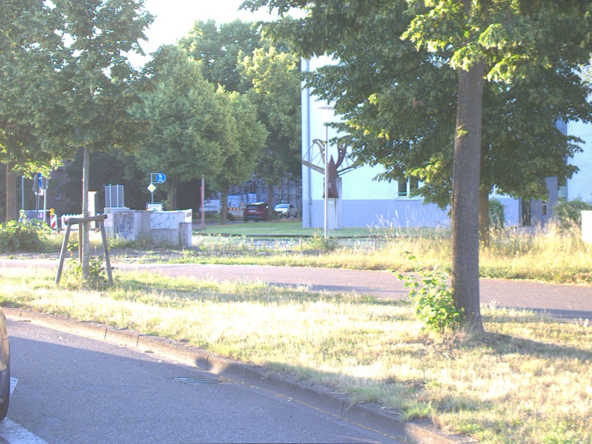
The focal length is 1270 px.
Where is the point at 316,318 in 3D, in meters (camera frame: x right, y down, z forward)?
(0.23, 1.10, 14.49)

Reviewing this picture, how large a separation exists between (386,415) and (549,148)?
56.0 ft

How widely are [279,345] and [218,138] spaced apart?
65430 mm

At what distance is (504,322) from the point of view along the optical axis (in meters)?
14.3

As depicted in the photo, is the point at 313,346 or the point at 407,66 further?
the point at 407,66

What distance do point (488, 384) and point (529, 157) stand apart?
1614cm

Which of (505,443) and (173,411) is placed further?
(173,411)

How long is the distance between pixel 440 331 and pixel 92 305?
5.47 meters

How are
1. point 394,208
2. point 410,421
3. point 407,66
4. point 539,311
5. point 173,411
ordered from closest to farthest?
1. point 410,421
2. point 173,411
3. point 539,311
4. point 407,66
5. point 394,208

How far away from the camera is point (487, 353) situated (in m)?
11.4

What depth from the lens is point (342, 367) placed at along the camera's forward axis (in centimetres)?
1021

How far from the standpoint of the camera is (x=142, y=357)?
39.7ft

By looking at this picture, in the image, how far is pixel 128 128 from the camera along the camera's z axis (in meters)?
20.9

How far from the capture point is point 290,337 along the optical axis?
1243cm

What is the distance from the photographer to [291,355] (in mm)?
10788

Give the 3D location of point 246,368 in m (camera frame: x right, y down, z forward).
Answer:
(-0.43, 1.29, 11.23)

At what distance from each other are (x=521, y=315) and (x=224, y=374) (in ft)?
16.6

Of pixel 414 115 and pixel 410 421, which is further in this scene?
pixel 414 115

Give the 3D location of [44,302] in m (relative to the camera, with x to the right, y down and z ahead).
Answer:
(-3.42, 1.09, 17.20)

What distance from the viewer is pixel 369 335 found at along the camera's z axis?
1251 cm

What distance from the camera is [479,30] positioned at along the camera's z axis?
11282 millimetres

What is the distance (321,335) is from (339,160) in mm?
47519

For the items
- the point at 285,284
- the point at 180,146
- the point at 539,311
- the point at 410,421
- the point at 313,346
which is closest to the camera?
the point at 410,421
